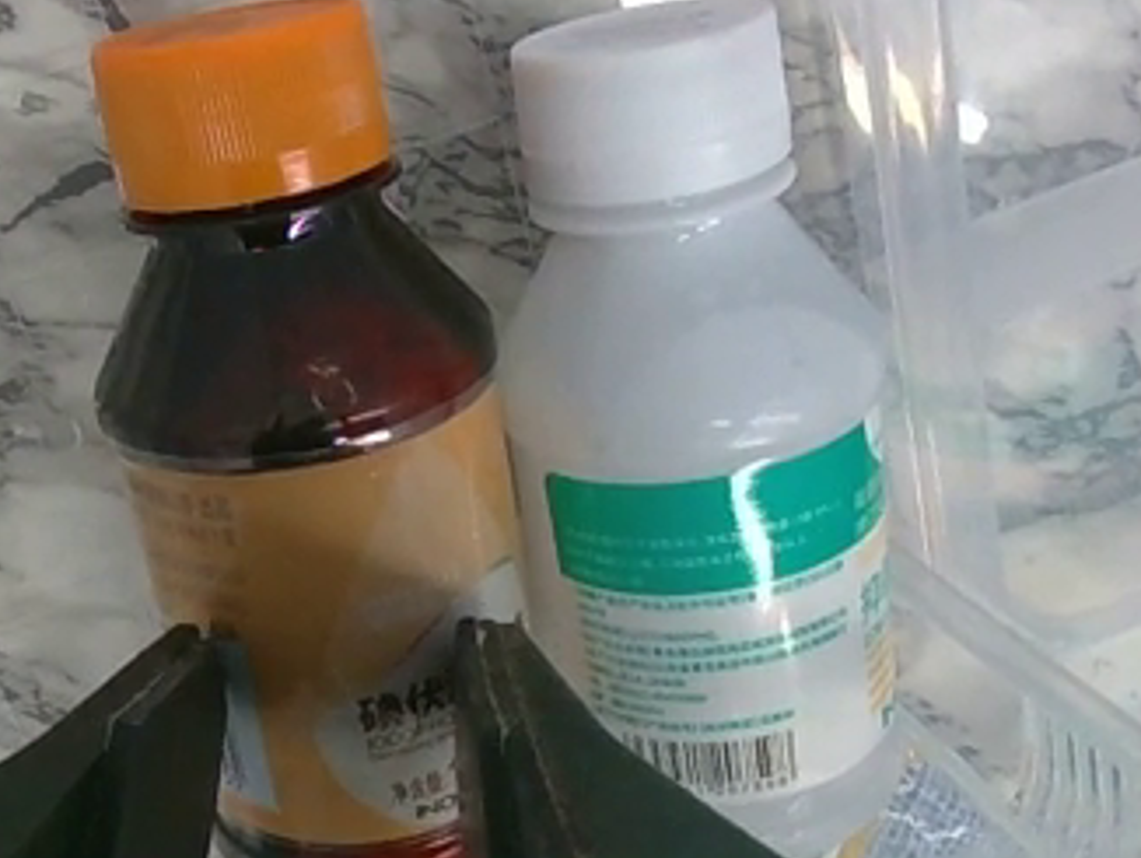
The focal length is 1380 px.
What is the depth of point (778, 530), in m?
0.152
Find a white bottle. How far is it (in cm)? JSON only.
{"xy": [694, 365], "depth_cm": 15.0}
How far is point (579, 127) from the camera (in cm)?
14.7
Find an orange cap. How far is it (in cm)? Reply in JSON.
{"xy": [236, 103], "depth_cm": 12.7}
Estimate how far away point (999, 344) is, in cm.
20.2
